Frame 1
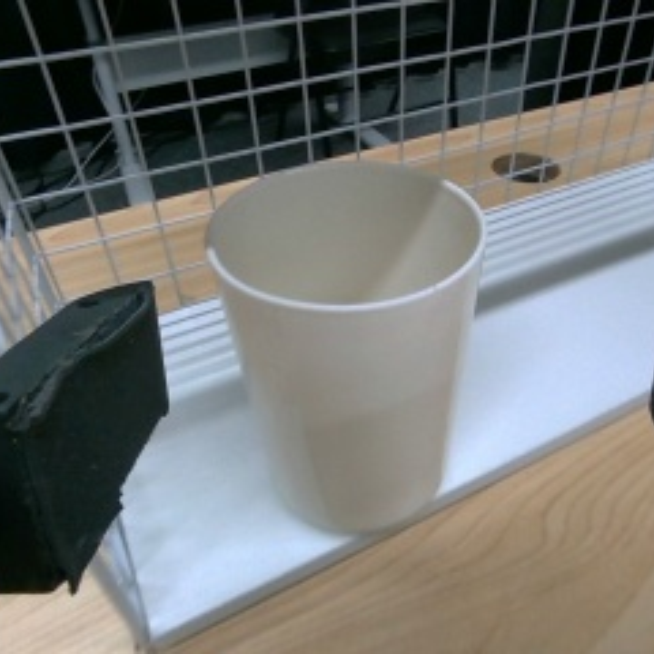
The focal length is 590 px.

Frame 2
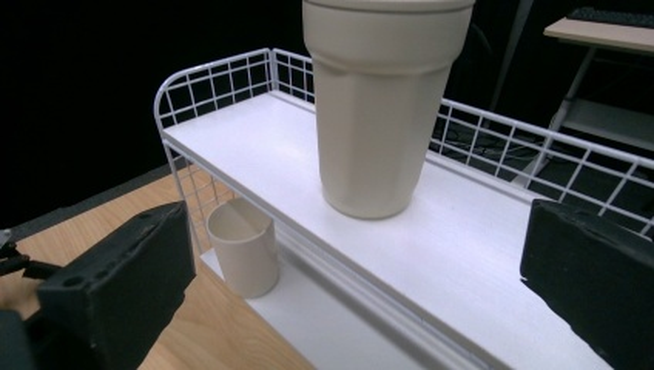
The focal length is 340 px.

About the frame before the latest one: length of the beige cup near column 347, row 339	118 mm
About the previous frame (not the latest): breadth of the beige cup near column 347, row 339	65 mm
